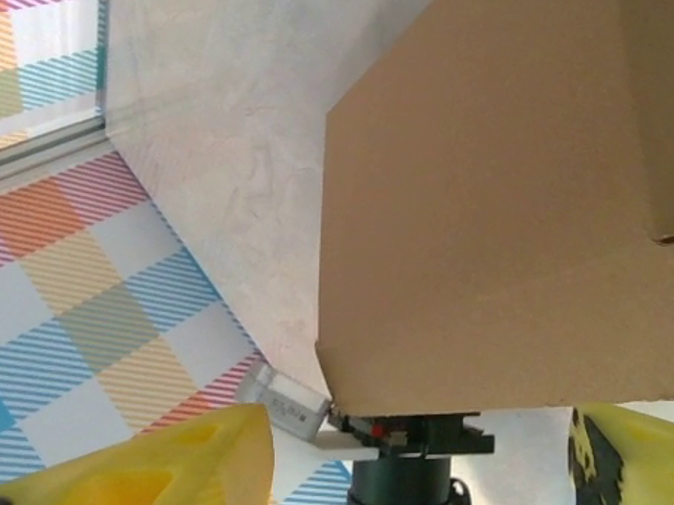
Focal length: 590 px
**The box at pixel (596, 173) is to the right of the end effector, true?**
Yes

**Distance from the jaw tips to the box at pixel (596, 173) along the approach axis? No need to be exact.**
Around 3 inches

